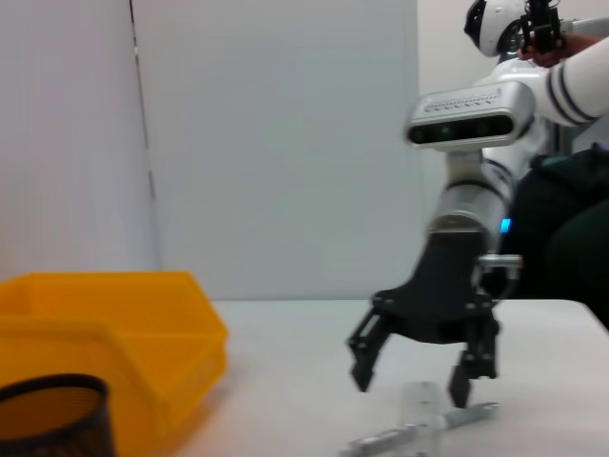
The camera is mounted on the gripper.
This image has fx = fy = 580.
The surface at (594,365) is at a depth of 0.57 meters.
Relative to the camera, the surface at (246,87) sits at a depth of 0.83 meters.
Between the surface at (97,142) and the surface at (88,348), the more distant from the lens is the surface at (97,142).
When the surface at (246,149) and the surface at (578,323) are compared by camera distance, the farther is the surface at (246,149).
The z-distance from the camera to the surface at (445,58) is 2.30 meters.
